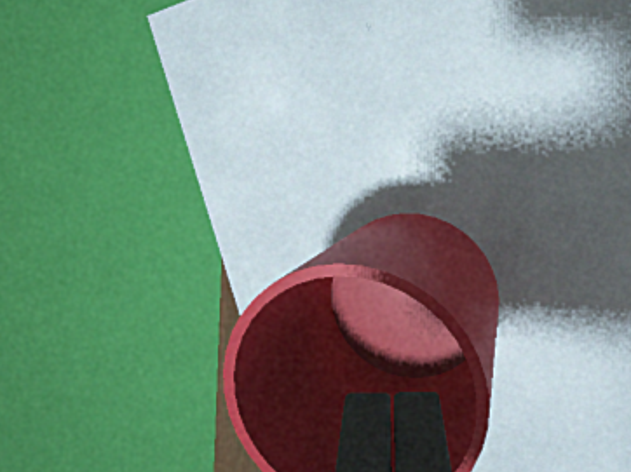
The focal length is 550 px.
Determine whether the spot at pixel x=394, y=98 is located at a distance greater than 10cm from the camera.
yes

What is the distance between the camera and the mug at x=363, y=350, in centimeters?
approximately 22.2cm

Compute the depth of the spot at pixel x=335, y=53 in camera coordinates. Report lengths in centimeters.
approximately 20.7cm

